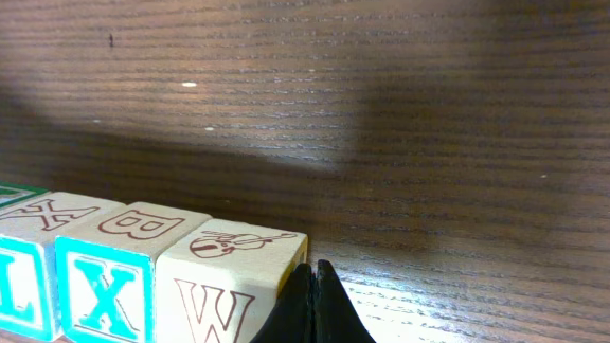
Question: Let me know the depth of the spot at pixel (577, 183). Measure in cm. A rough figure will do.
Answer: About 10 cm.

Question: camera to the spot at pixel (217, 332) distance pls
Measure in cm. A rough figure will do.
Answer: Looks like 8 cm.

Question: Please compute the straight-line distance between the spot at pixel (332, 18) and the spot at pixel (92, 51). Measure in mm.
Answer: The distance is about 94 mm.

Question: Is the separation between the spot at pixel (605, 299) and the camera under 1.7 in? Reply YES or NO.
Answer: NO

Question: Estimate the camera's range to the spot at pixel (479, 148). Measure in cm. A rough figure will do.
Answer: About 10 cm.

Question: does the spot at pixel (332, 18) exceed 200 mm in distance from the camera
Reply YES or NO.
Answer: NO

